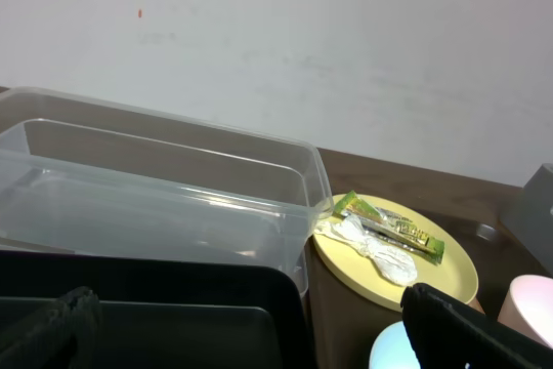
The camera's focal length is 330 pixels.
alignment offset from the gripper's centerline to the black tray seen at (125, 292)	10.0 centimeters to the left; 12.4 centimeters down
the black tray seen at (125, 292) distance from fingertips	20.7 centimeters
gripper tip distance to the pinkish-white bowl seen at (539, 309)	37.5 centimeters
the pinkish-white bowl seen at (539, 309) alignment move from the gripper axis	28.5 centimeters to the right; 17.9 centimeters down
